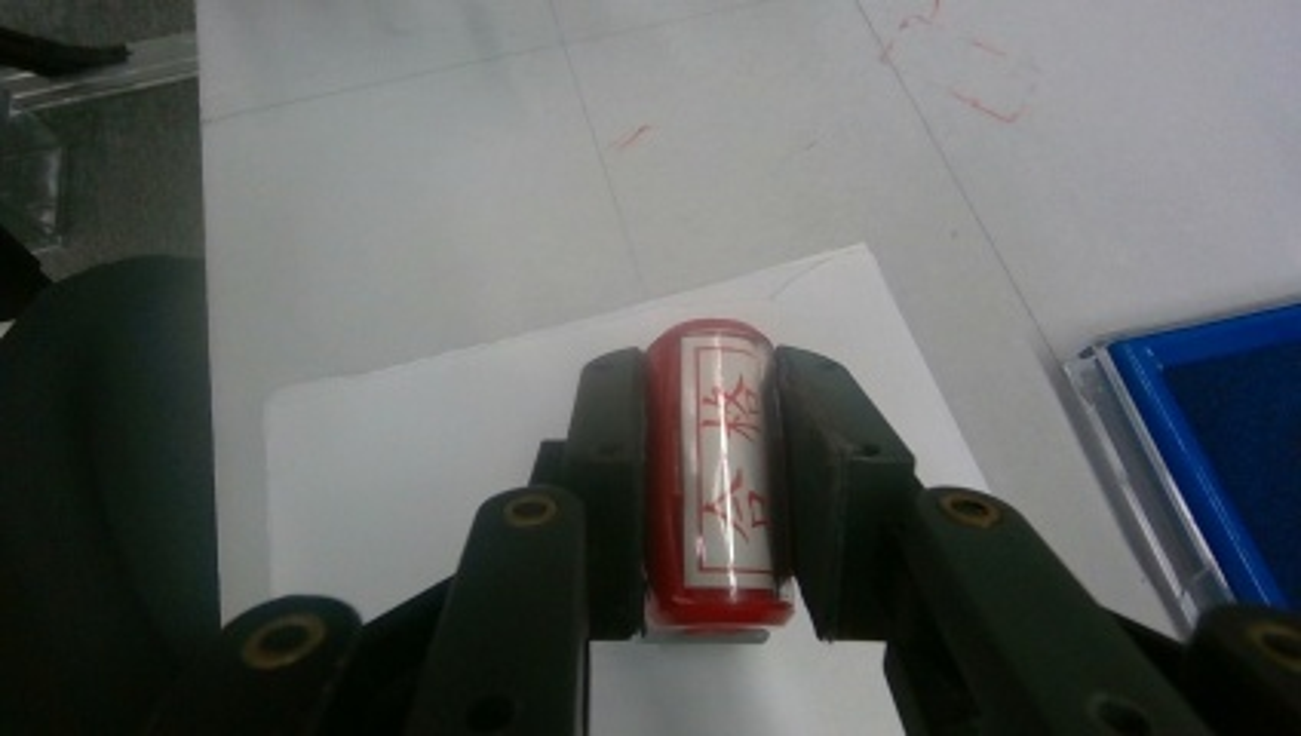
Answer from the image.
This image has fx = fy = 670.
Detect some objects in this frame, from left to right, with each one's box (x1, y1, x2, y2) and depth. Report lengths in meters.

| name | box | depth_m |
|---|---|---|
| black chair | [0, 258, 221, 733] | 0.219 |
| white paper sheet | [267, 245, 985, 736] | 0.149 |
| blue ink pad | [1102, 307, 1301, 610] | 0.142 |

